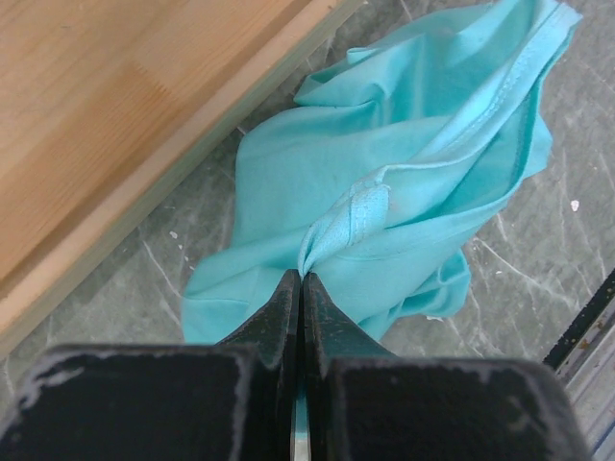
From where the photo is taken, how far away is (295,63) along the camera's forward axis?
1.020ft

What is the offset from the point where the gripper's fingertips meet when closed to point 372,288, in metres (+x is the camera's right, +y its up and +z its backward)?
(0.032, -0.009, -0.039)

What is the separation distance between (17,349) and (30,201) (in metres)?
0.11

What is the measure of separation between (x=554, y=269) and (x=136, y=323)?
0.38 m

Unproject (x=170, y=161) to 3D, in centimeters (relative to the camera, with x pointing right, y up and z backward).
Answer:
(-9.2, 4.8, -25.5)

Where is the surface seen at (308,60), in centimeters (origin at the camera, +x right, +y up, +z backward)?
(0.2, 14.9, -32.4)

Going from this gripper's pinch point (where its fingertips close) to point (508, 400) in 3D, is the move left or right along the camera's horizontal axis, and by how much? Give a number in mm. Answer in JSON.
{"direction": "right", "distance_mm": 16}

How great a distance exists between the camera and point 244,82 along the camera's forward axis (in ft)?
0.86

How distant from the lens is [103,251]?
278mm

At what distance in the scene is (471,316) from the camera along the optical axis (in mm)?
339

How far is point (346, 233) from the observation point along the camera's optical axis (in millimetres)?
149

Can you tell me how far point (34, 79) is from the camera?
28.7cm

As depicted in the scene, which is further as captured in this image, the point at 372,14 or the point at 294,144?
the point at 372,14

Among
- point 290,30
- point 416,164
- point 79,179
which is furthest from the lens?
point 79,179

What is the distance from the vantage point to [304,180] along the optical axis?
257 millimetres

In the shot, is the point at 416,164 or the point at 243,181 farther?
the point at 243,181

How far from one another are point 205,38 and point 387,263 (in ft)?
0.81

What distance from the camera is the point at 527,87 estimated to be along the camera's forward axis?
0.658 ft

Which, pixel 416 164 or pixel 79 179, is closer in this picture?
pixel 416 164

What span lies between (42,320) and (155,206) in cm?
12.3

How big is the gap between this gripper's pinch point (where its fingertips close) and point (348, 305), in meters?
0.05

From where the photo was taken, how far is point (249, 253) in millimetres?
253

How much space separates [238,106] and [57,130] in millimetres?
145

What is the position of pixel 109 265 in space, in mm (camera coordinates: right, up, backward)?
(-157, -26, -297)

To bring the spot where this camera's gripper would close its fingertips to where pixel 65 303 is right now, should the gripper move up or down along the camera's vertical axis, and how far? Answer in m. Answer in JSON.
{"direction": "down", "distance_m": 0.037}

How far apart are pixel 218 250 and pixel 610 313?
1.256 ft

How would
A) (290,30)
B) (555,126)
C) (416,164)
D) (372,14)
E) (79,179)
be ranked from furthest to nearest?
(555,126) > (372,14) > (79,179) > (290,30) > (416,164)
